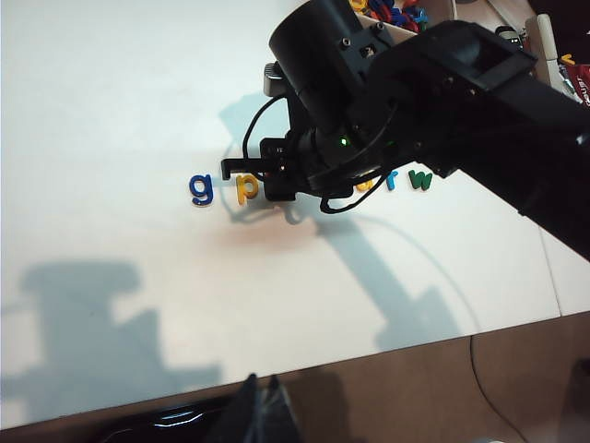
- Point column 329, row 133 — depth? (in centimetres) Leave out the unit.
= 28.9
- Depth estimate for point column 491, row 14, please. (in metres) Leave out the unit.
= 0.664
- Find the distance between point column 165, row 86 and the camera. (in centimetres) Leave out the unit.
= 45.6
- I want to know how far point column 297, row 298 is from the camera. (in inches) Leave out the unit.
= 17.7
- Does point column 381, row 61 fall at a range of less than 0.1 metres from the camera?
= no
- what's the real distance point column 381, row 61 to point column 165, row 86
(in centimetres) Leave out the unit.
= 30.9
